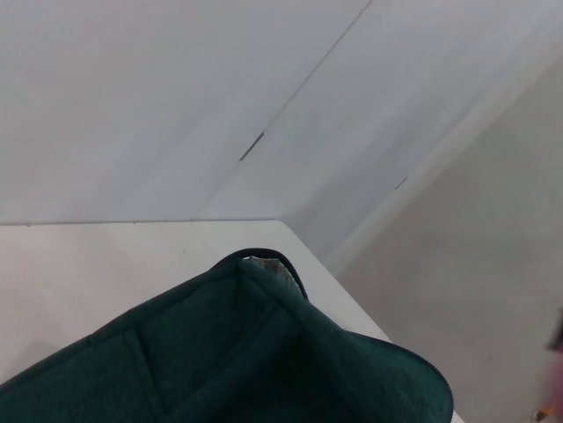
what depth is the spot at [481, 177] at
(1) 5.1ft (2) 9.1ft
1
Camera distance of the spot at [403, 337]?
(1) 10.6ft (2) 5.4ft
2
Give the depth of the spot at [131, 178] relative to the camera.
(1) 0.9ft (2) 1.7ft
2
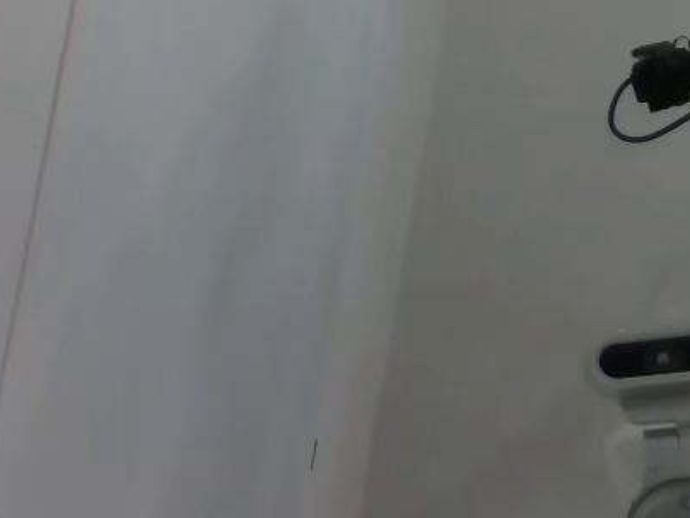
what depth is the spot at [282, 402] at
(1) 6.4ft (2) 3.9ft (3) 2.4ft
2
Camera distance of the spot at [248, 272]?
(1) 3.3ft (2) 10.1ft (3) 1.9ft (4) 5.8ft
1
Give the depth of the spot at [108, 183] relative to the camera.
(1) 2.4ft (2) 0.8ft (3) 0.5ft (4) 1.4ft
1
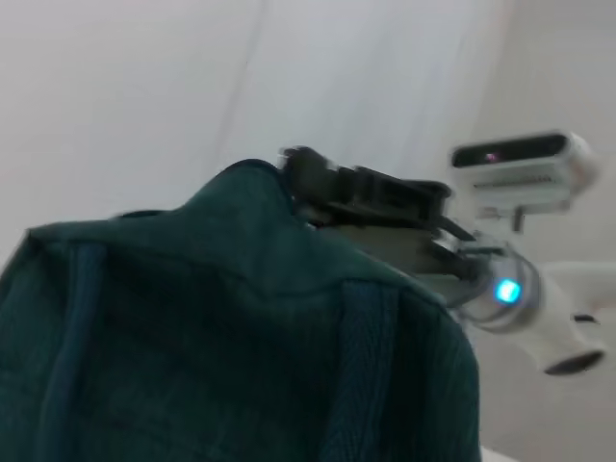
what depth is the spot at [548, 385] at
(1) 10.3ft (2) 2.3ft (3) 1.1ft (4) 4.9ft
4
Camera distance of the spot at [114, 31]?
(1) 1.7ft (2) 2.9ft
1
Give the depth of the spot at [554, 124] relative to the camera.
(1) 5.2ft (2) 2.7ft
1
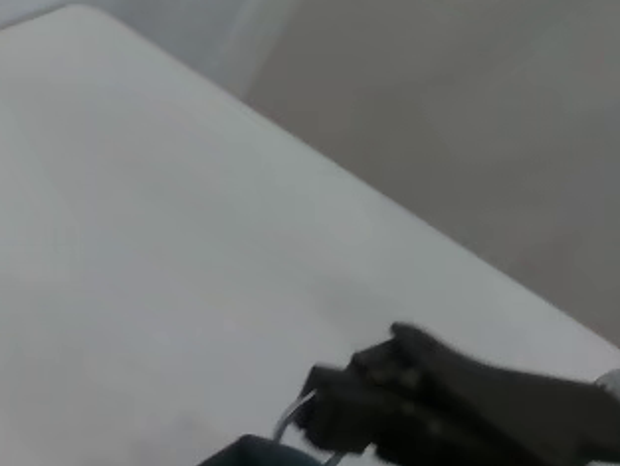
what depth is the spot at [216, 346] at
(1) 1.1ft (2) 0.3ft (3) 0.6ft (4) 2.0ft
4
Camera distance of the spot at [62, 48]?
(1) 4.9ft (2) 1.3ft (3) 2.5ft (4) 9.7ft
3
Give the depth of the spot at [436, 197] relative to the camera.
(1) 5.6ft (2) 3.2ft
1
